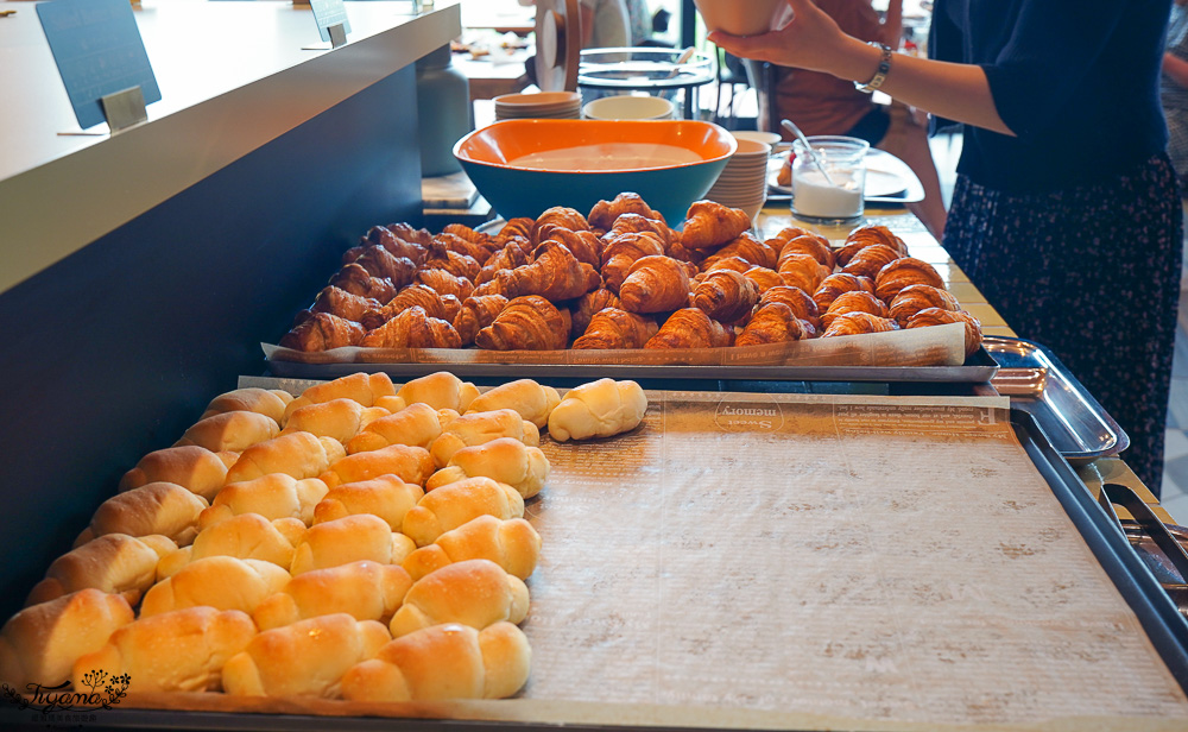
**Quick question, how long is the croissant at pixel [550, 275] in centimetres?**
About 8.8 centimeters

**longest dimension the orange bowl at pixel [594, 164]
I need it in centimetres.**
About 29.6 centimeters

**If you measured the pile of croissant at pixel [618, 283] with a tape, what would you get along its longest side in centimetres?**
About 54.7 centimeters

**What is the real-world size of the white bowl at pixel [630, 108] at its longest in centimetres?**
About 12.0 centimeters

